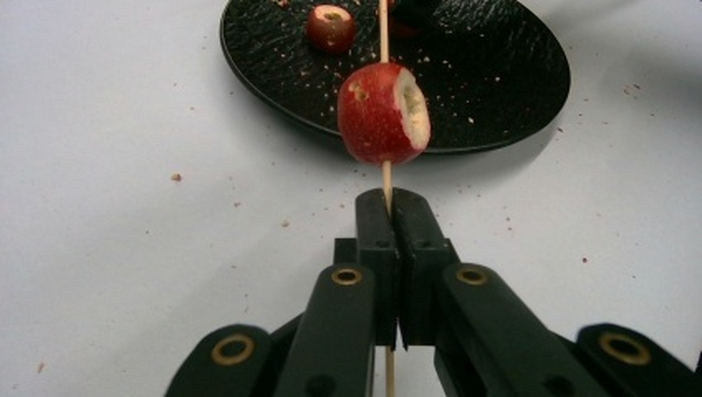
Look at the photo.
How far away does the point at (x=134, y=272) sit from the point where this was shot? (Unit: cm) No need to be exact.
about 14 centimeters
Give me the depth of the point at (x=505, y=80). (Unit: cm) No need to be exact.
about 21 centimeters
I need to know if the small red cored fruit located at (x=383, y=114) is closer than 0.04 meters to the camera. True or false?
false
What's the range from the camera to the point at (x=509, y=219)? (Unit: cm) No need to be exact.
about 17 centimeters
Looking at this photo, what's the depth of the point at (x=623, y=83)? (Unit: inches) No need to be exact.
about 10 inches
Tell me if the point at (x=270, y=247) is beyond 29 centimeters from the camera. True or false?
false
